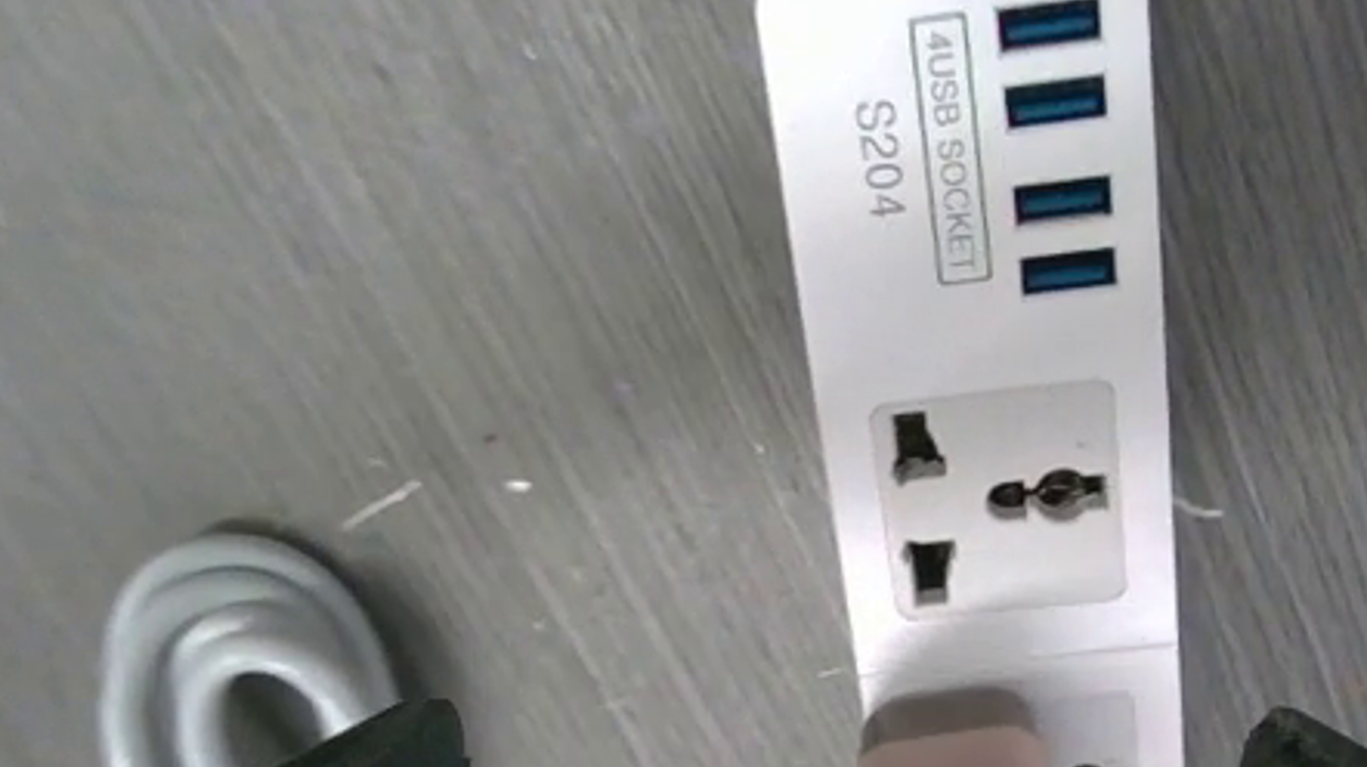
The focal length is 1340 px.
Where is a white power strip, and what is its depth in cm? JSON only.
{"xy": [960, 57], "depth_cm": 16.6}
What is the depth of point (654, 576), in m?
0.231
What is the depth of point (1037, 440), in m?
0.187
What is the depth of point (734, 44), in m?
0.195
